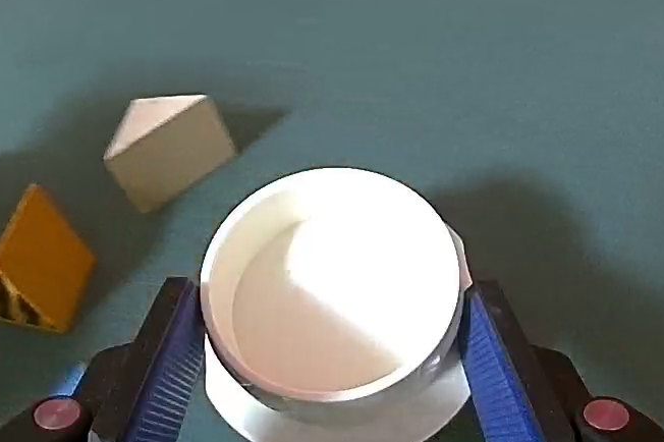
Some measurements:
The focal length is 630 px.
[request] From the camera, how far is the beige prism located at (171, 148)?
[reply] 19.9 centimetres
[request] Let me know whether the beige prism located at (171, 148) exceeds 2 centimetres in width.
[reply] yes
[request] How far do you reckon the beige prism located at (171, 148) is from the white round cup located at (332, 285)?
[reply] 10.2 centimetres
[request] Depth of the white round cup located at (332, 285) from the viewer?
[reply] 11.3 centimetres
